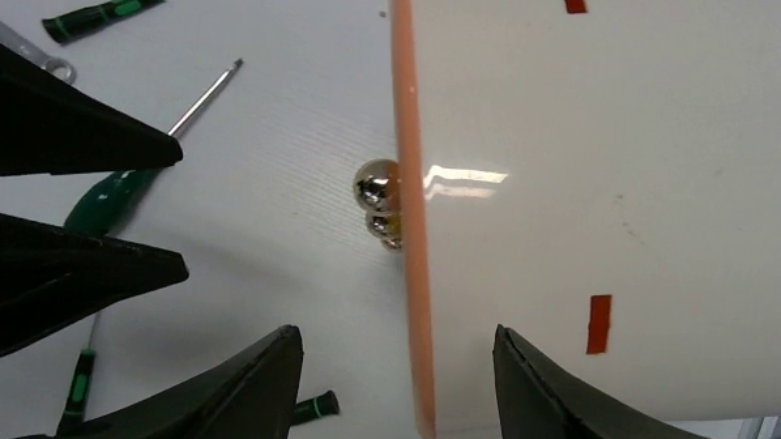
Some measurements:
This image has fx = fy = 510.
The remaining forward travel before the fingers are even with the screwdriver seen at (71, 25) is 34.4 cm.
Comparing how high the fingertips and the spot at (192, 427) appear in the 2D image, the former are higher.
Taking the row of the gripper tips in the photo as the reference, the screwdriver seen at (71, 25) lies above it.
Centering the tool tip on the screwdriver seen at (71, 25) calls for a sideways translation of 28.3 cm to the left.
